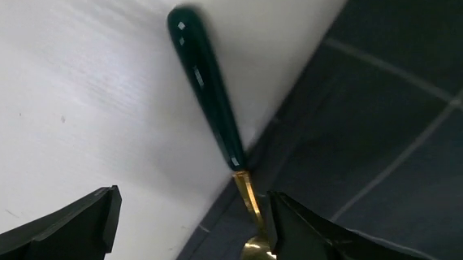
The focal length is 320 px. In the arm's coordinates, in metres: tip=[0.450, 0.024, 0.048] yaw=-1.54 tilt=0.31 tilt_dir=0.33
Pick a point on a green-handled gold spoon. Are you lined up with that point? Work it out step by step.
Green-handled gold spoon: at (188, 32)
Spot straight below the gripper: (198, 156)
Error right in the picture ≈ -0.003 m
Error up in the picture ≈ 0.068 m
Picture right, in the arm's axes = (cos(yaw), sin(yaw)) = (cos(-1.54), sin(-1.54)) = (0.031, -1.000)
Picture up, in the arm's axes = (-sin(yaw), cos(yaw)) = (1.000, 0.031)
Move = error right × picture right + error up × picture up = -0.003 × (0.031, -1.000) + 0.068 × (1.000, 0.031) = (0.068, 0.005) m
Target = tip + move = (0.450, 0.024) + (0.068, 0.005) = (0.518, 0.029) m
Length of the move = √(0.068² + 0.005²) = 0.068 m
Lined up (within 0.02 m)? 0.068 ≥ 0.02, so no
